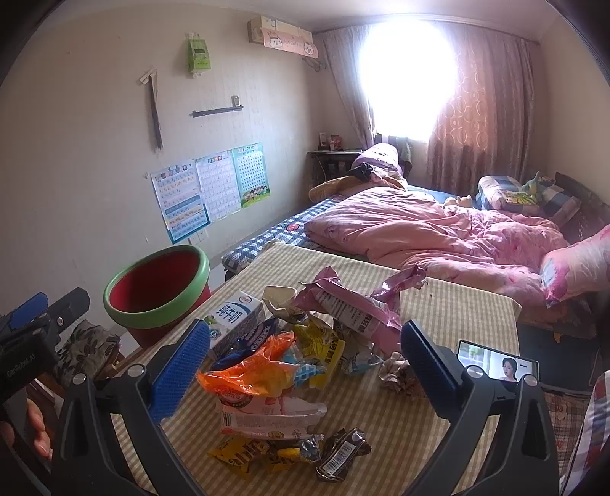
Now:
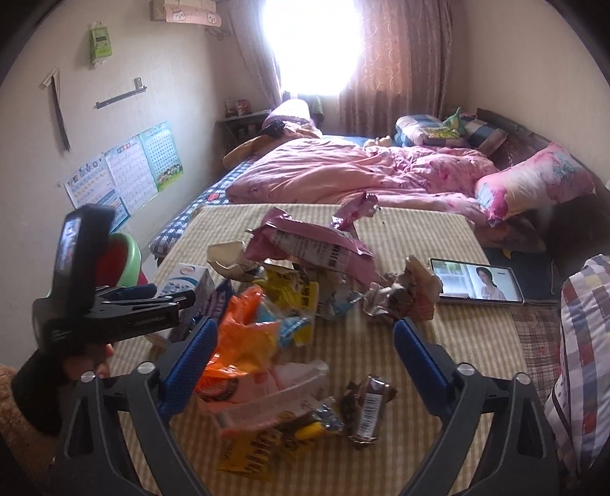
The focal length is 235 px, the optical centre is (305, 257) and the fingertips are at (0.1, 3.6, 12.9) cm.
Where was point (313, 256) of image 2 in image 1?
[347, 319]
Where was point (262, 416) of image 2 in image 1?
[259, 429]
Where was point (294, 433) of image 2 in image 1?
[278, 450]
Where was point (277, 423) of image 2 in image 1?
[268, 438]
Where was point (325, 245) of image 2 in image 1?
[360, 312]
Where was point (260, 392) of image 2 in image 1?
[265, 410]
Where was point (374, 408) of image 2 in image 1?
[345, 454]
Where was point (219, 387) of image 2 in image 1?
[236, 397]
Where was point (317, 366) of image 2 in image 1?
[318, 407]
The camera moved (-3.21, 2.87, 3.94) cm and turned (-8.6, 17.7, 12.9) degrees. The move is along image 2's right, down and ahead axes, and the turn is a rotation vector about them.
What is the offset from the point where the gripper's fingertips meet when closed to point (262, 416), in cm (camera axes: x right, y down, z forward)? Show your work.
Same point in image 1: (259, 429)
Lens distortion: too large to triangulate
Depth: about 13.8 cm
Right of the camera: about -3.0 cm
Down from the camera: about 11.4 cm
Offset = (right, down, depth) - fingertips = (-3.0, 11.4, 13.8) - (0.1, 3.6, 12.9) = (-3.1, 7.8, 0.9) cm
If I closed now, would that point be between the fingertips? no
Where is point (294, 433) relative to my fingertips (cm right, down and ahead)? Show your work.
Same point in image 1: (278, 450)
Lens distortion: too large to triangulate
Depth: about 14.3 cm
Right of the camera: about -0.8 cm
Down from the camera: about 13.5 cm
Offset = (right, down, depth) - fingertips = (-0.8, 13.5, 14.3) - (0.1, 3.6, 12.9) = (-0.9, 9.9, 1.4) cm
If I closed now, would that point be between the fingertips? no
